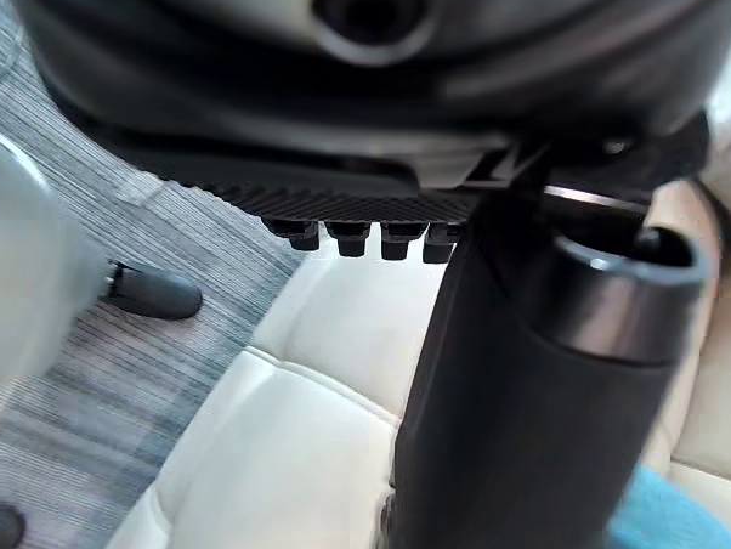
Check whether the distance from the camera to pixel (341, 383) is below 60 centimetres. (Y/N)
Y.

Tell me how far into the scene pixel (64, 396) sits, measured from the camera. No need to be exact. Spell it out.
Forty-nine centimetres.

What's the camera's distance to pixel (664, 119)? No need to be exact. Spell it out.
Five centimetres.

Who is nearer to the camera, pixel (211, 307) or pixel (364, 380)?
Pixel (364, 380).

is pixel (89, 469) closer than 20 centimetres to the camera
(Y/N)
N.

